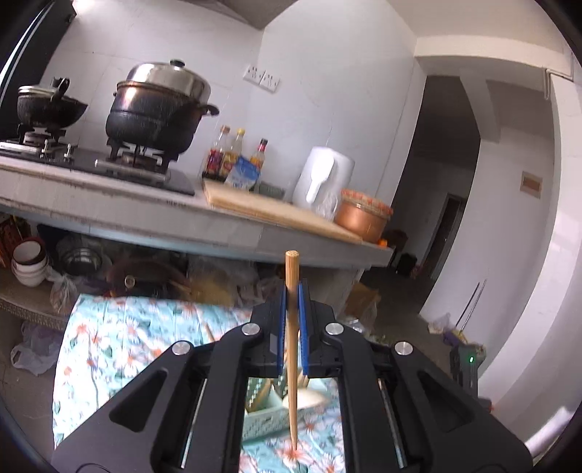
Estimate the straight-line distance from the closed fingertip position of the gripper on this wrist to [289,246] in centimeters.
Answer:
41.2

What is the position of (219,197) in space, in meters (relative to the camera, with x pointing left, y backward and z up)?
(0.151, -0.440, 0.071)

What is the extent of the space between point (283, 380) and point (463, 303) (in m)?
2.64

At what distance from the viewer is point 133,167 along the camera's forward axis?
0.42 meters

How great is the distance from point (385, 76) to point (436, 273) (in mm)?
4400

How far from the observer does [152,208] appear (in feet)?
1.13

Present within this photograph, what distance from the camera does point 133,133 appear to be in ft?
1.23

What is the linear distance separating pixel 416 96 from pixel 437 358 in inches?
91.95

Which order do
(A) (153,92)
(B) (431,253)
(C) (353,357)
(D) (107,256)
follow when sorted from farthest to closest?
(B) (431,253), (D) (107,256), (A) (153,92), (C) (353,357)

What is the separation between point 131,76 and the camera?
332 mm

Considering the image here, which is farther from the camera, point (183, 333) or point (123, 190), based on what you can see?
point (183, 333)

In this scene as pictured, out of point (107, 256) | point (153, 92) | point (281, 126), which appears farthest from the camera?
point (281, 126)

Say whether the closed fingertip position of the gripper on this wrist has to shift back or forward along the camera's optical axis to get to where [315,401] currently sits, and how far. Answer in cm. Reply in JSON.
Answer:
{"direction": "forward", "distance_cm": 7.6}

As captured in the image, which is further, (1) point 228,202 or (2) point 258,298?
(2) point 258,298

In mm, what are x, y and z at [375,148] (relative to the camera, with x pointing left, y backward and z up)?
(-568, -1395, 567)

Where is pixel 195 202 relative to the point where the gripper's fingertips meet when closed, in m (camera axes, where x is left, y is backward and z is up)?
(0.189, -0.275, 0.091)

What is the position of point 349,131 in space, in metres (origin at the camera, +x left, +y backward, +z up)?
(-0.346, -1.231, 0.605)

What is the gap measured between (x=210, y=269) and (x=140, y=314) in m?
0.29

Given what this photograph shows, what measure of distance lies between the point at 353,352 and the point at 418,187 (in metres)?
5.41

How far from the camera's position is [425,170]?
4.39 meters

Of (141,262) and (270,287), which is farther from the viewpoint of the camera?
(270,287)

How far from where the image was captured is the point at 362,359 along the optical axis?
2.54 inches

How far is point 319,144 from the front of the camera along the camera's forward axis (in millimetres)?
1154

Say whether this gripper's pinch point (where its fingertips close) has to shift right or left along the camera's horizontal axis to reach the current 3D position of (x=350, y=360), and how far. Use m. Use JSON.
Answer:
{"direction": "right", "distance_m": 0.020}

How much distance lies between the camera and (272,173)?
106.7 centimetres

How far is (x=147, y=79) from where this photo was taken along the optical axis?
1.113ft

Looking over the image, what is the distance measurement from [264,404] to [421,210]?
5.16 m
